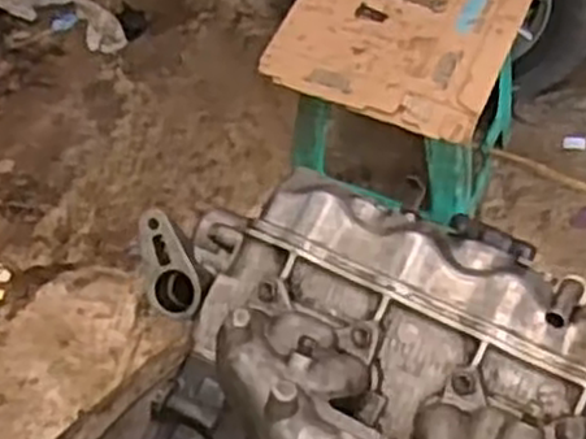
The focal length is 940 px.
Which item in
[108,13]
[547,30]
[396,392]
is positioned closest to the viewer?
[396,392]

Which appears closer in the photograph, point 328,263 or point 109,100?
point 328,263

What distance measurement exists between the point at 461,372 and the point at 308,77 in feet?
2.13

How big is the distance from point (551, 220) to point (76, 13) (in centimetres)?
94.2

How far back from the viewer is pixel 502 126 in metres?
1.58

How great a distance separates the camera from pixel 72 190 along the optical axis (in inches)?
64.04

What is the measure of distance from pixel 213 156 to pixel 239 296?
103.4cm

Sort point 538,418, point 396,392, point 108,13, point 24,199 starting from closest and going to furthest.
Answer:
point 538,418 < point 396,392 < point 24,199 < point 108,13

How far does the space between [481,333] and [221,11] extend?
131.5 centimetres

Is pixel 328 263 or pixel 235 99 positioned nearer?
pixel 328 263

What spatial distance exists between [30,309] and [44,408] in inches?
6.39

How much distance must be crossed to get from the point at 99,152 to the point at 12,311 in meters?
0.31

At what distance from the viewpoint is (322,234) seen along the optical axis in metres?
0.65

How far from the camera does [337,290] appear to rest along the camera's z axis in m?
0.64

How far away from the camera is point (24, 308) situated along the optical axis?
1.52 meters

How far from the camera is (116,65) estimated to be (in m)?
1.74

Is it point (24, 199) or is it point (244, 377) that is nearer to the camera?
point (244, 377)

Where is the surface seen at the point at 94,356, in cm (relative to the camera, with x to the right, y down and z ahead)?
(-30.2, 21.1, 149.3)

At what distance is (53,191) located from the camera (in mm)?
1624

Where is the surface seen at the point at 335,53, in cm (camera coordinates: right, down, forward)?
(5.5, -21.1, 119.5)

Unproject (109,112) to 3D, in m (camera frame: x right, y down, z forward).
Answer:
(-0.317, -0.188, 1.697)

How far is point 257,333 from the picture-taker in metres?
0.59

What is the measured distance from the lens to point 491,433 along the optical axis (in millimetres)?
551
